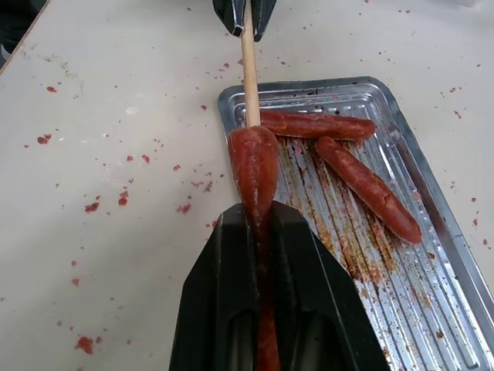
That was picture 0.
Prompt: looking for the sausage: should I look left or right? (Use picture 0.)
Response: Right.

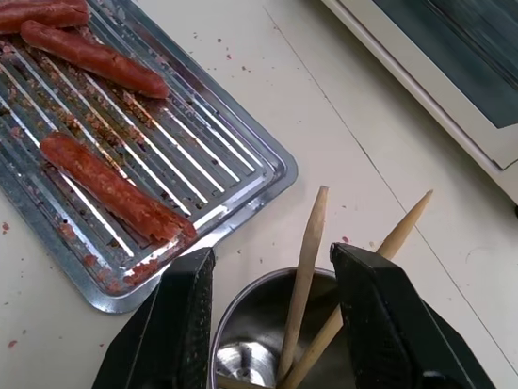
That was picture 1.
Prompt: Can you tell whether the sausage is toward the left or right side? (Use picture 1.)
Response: Left.

